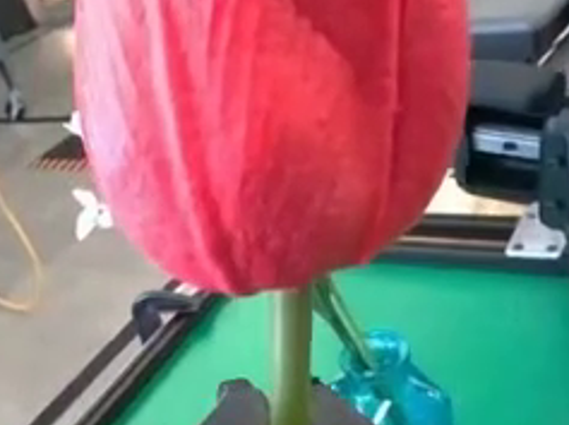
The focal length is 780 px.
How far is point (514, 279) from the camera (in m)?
0.733
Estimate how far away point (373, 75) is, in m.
0.077
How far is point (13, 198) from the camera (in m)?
3.633
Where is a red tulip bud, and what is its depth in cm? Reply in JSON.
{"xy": [267, 58], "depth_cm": 7.4}
